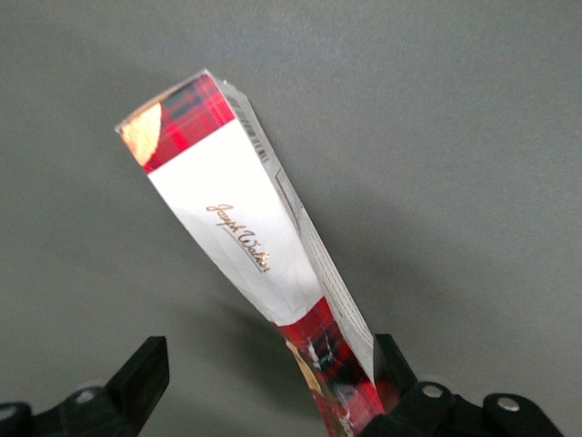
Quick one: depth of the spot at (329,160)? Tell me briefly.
Depth: 20.4 centimetres.
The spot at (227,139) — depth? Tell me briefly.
The camera is 12.1 centimetres from the spot at (227,139).
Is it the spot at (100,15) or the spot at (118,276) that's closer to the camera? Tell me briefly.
It's the spot at (100,15).
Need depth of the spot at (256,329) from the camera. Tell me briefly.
I'd say 23.8 centimetres.
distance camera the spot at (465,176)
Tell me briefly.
About 20.2 centimetres.
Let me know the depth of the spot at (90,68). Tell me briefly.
Somewhere near 19.9 centimetres.
